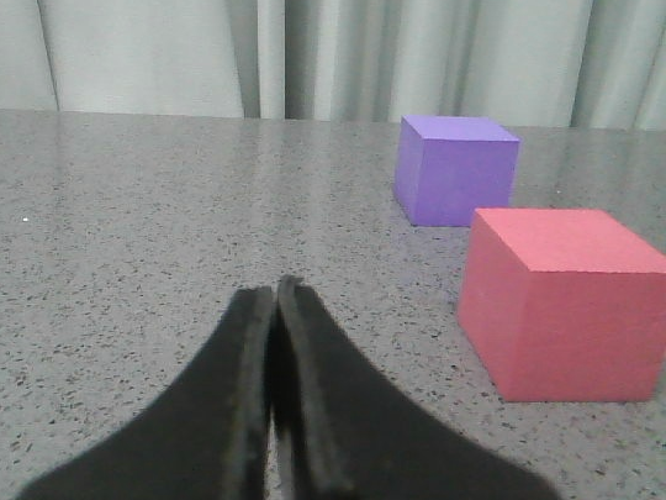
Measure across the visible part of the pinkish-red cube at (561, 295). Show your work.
Physical size ≈ 8.1 cm
Edges: (561, 210), (561, 400)
Apparent size = 400 - 210 = 190 px
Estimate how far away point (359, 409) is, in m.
0.071
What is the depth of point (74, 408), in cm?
23.2
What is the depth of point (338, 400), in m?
0.073
